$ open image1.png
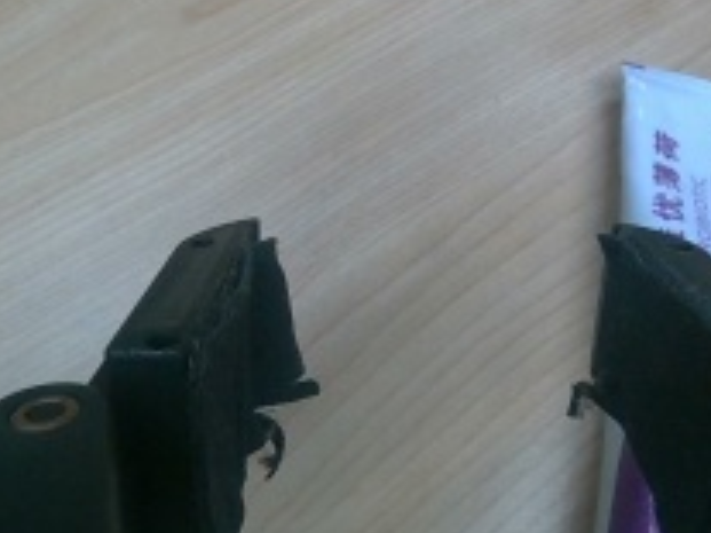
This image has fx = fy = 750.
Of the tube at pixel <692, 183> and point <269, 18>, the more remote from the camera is point <269, 18>.
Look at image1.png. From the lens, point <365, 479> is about 191 mm away.
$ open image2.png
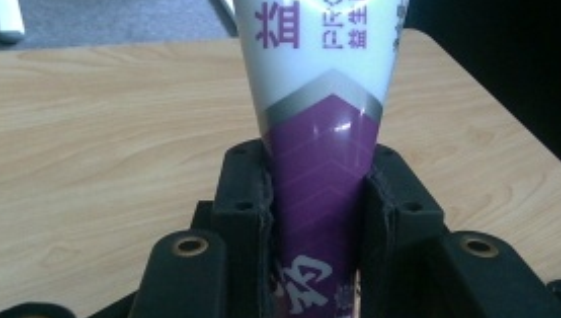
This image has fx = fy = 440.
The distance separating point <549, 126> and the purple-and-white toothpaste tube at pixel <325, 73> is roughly 1250 mm.
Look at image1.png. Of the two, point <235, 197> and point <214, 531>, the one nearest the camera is point <214, 531>.
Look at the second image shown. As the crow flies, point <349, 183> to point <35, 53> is 353 mm.
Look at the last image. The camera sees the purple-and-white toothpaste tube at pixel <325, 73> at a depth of 82 mm.
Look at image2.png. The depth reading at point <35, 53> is 353 mm.
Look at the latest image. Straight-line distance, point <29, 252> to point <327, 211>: 225 mm.
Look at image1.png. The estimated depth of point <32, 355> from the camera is 204 mm.
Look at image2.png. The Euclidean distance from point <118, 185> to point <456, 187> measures 290 mm.
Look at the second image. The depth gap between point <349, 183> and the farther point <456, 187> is 314 mm.
